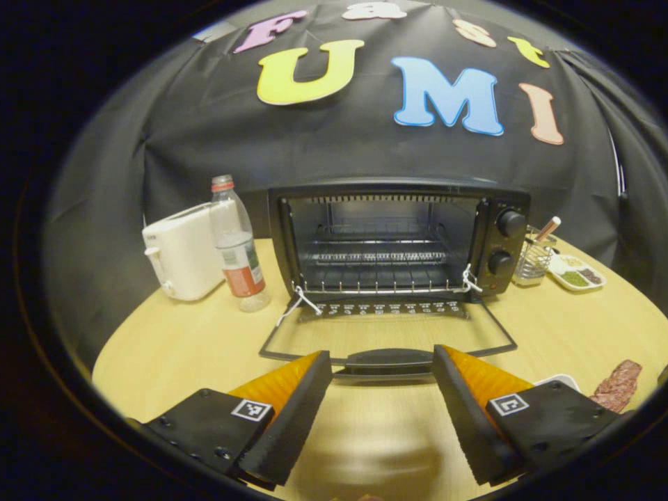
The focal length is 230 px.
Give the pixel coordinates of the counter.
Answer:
[185,348]

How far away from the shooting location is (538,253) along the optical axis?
0.947 feet

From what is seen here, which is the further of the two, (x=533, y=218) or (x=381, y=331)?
(x=533, y=218)

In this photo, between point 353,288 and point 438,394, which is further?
point 353,288

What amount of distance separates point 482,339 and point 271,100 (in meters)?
0.816

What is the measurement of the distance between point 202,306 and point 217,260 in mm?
124

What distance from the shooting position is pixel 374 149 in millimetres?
554

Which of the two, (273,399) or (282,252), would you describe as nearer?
(273,399)

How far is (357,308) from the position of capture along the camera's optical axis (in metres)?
0.338

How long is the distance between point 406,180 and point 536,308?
32.4cm

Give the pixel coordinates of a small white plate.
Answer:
(558, 380)

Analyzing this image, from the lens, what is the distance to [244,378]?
22.1cm

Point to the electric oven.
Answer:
(399, 239)

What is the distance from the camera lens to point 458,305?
30.2cm

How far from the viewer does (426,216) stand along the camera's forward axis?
20.91 inches

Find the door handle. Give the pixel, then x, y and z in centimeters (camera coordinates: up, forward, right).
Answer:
(387, 359), at (-14.2, 22.1, 5.7)

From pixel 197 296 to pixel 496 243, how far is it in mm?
550

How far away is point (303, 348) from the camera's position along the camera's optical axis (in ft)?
0.876

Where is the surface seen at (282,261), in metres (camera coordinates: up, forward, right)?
(-0.018, 0.325, -0.078)

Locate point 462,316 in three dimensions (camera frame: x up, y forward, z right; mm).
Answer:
(-113, 278, 188)

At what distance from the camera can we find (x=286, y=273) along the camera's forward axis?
0.332 m
